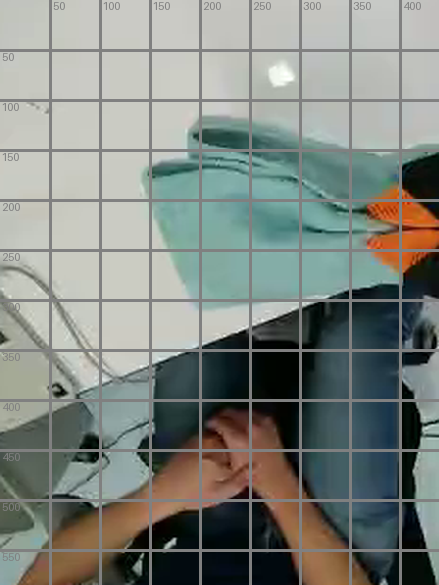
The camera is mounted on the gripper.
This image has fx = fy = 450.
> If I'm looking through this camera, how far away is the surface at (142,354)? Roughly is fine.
20in
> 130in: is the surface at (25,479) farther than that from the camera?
nope
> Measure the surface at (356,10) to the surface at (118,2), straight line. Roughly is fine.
7in
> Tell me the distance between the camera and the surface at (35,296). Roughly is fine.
20in
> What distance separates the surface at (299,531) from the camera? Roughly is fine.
28in
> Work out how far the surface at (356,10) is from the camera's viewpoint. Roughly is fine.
11in
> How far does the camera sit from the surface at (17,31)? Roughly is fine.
15in
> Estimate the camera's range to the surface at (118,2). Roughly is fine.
13in
